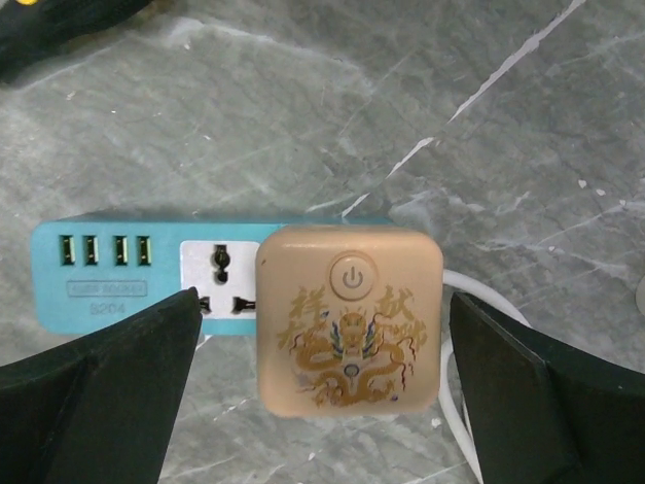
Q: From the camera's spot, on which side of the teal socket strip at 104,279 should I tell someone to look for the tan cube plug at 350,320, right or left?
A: right
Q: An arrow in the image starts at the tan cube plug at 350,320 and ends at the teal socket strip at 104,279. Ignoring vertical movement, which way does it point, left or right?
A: left
